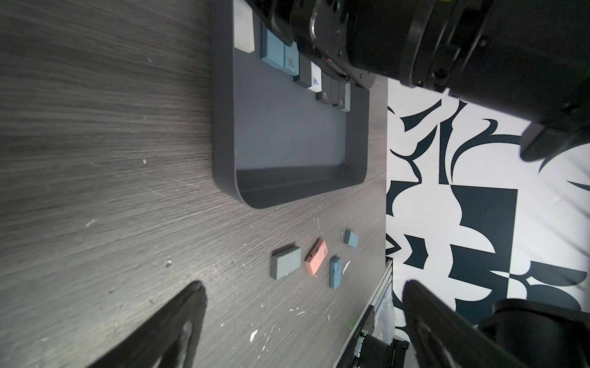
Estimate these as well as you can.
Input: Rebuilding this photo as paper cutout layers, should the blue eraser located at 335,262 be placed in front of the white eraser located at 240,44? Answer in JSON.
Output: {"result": "no"}
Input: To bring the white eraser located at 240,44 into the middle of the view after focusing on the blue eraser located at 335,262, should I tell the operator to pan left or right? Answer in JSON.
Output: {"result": "left"}
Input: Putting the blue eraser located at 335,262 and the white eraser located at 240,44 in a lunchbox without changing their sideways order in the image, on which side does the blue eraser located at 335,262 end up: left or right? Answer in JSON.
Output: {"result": "right"}
